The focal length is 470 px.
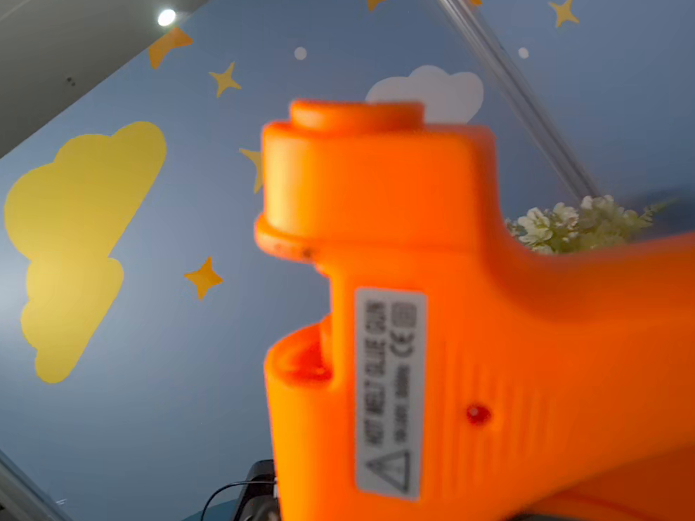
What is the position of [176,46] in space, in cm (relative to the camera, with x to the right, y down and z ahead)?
(-28.1, -32.8, 78.9)

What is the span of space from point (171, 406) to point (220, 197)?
12.99 inches

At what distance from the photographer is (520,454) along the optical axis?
0.06 meters

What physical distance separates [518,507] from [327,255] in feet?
0.14

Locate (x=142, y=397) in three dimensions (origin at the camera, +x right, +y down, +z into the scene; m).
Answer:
(-0.329, 0.206, 0.761)

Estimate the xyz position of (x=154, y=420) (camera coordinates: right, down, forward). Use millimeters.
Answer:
(-311, 242, 764)

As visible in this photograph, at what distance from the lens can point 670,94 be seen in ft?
2.24

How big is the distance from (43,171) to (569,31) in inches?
33.22

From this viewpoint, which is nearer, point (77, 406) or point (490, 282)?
point (490, 282)

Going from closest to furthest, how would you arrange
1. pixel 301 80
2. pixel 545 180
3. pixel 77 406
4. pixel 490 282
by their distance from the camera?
pixel 490 282
pixel 77 406
pixel 301 80
pixel 545 180

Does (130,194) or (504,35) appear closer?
(130,194)

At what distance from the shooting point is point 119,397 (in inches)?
29.65

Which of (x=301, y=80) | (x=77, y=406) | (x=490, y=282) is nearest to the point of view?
(x=490, y=282)

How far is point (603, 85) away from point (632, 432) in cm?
84.0

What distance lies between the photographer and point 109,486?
2.451 feet

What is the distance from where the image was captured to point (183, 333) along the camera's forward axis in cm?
77.7

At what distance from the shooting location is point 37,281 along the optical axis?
0.73 m

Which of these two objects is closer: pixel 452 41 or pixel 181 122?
pixel 181 122

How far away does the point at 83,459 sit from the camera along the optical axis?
739 mm

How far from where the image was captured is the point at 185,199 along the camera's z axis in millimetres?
784

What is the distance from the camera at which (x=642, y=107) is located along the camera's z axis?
72.8 cm

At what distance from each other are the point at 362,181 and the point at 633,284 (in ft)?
0.12

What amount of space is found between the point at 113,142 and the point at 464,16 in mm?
642
